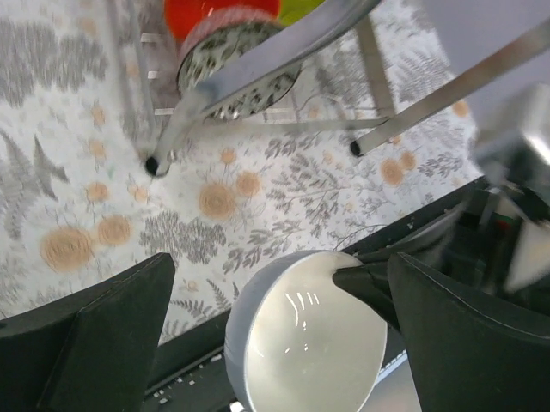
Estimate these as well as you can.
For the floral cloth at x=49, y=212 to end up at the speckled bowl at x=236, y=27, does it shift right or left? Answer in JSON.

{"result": "right"}

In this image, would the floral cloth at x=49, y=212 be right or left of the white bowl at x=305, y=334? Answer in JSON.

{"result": "left"}

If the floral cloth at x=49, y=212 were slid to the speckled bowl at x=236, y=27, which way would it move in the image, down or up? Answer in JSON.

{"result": "up"}

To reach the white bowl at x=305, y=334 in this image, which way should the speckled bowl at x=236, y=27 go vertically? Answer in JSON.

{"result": "down"}

